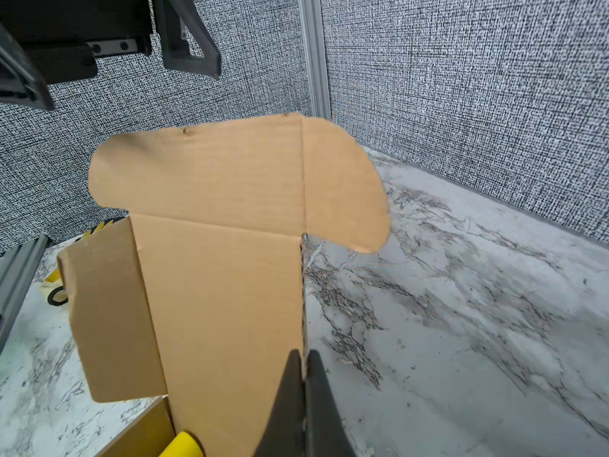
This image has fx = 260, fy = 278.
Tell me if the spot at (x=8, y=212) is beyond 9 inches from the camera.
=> yes
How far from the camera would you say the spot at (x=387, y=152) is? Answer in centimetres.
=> 60.5 centimetres, roughly.
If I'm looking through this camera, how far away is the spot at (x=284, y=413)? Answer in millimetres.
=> 67 millimetres from the camera.
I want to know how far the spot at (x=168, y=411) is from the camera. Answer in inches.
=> It's about 9.2 inches away.
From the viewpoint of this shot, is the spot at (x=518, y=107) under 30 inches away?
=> yes
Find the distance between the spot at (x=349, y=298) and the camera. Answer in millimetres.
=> 320 millimetres, roughly.
